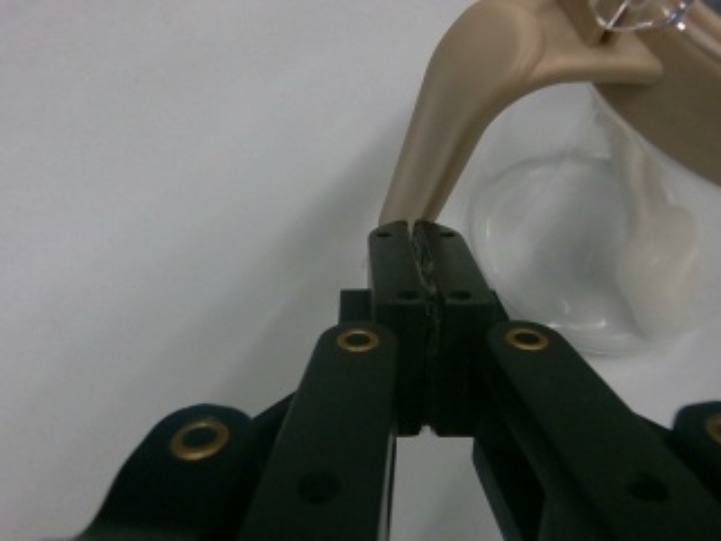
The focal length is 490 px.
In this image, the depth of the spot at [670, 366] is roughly 5.7 inches.
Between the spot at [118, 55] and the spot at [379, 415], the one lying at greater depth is the spot at [118, 55].
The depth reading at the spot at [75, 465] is 4.7 inches.
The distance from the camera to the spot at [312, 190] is 6.4 inches.
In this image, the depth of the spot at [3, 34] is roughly 7.2 inches.
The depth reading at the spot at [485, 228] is 6.4 inches.
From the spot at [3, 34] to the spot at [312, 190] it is 5.2 inches.
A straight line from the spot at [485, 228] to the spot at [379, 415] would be 4.4 inches long.
